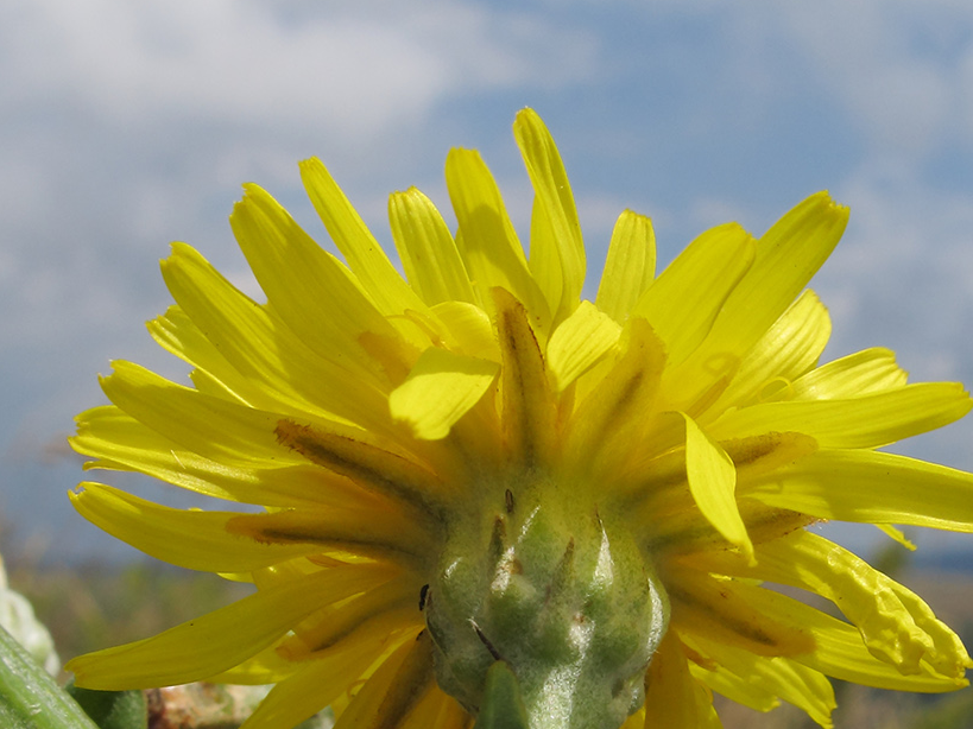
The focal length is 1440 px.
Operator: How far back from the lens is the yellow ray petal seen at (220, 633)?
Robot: 0.050 meters
